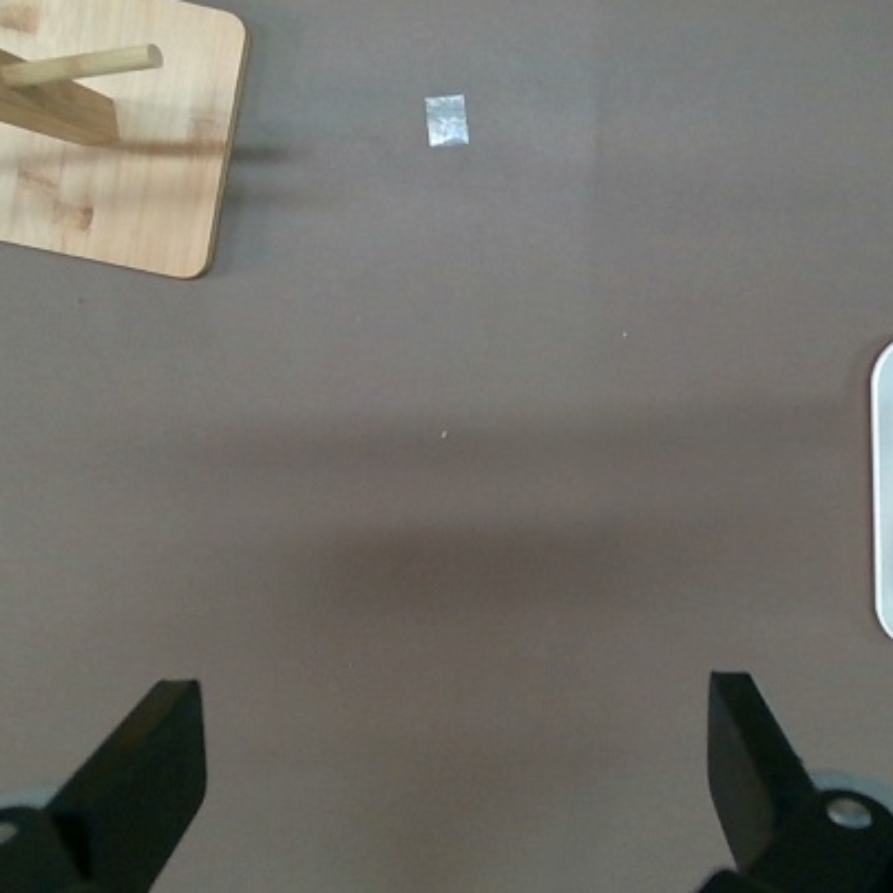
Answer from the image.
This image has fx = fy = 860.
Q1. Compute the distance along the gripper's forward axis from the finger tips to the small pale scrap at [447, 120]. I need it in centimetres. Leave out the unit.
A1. 37

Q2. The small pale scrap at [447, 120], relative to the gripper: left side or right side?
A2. left

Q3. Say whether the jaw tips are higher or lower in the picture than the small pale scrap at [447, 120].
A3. lower

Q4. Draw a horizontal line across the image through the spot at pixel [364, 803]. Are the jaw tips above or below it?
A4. above

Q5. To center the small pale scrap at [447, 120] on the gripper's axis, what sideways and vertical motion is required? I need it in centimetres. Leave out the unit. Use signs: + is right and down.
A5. [-3, -18]

